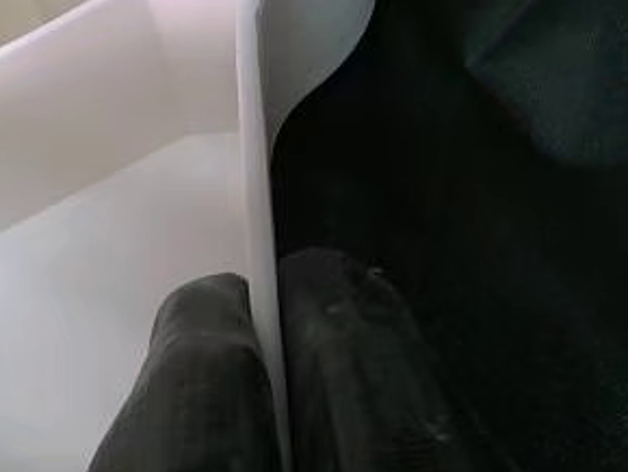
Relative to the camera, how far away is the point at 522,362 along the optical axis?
0.116m

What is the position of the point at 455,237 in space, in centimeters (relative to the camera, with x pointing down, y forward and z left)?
(0.0, 12.5, -1.9)

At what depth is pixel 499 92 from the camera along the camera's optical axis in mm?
135

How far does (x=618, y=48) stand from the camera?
0.137 m

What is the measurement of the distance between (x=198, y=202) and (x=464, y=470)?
0.264 feet

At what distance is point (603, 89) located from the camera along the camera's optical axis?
0.134 meters

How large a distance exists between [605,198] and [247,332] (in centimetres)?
6.8

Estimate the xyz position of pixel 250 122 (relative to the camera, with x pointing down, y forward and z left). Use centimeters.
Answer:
(-1.3, 10.4, 0.8)

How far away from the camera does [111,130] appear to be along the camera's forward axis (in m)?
0.130

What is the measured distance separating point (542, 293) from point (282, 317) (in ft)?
0.166

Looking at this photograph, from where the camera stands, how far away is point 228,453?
0.061m

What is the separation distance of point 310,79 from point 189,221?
0.098ft

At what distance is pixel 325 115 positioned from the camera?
136 mm

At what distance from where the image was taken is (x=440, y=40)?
5.51 inches

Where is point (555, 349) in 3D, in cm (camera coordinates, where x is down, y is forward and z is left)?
(1.4, 11.7, -3.0)

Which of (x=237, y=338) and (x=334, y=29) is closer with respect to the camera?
(x=237, y=338)

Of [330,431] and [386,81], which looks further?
[386,81]

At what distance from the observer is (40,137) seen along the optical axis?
0.413 ft
